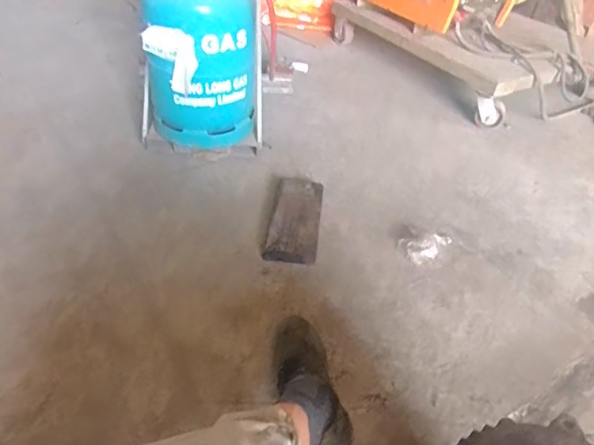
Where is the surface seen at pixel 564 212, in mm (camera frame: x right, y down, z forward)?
(735, -27, 1330)

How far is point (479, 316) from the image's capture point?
3.367 feet

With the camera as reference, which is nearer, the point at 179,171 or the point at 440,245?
the point at 440,245

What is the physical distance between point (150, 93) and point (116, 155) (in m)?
0.221

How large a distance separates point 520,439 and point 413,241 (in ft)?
2.271

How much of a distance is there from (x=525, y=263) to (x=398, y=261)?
31.5 centimetres

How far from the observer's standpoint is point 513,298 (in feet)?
3.523

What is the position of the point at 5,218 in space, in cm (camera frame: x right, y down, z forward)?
(-70.4, -0.9, 116.6)

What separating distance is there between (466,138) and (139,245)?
1.118 m

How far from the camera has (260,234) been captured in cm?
114.7

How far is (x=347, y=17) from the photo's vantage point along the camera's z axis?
7.014 feet

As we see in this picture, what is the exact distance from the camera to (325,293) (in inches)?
41.03

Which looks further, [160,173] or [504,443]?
[160,173]

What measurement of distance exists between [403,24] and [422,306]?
1.341 metres

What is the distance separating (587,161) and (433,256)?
0.808 m

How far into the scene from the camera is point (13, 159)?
134.8 centimetres

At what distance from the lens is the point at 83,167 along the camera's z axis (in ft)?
4.305

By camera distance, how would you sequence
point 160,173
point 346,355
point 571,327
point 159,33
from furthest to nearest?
point 160,173
point 159,33
point 571,327
point 346,355

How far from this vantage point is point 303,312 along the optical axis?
1.000m

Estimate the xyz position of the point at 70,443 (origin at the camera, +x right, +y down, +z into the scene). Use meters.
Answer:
(-0.352, 0.344, 0.750)

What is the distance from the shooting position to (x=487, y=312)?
3.396ft

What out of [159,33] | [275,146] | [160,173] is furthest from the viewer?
[275,146]

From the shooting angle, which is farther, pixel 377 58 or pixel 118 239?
pixel 377 58
